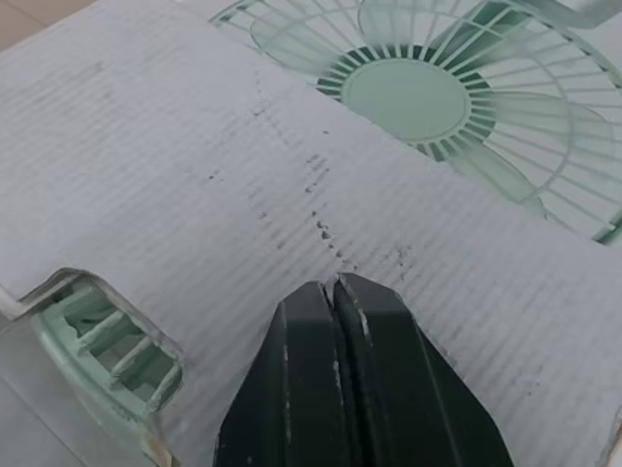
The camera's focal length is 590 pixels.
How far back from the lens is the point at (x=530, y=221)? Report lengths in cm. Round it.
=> ~12 cm.
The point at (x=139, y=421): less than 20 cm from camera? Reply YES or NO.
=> YES.
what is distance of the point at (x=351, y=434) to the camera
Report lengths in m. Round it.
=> ~0.07 m.
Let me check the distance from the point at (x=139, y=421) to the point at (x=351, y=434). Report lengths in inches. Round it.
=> ~2 in.
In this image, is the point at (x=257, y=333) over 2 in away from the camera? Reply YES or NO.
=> YES.
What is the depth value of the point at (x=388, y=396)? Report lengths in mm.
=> ~68 mm.
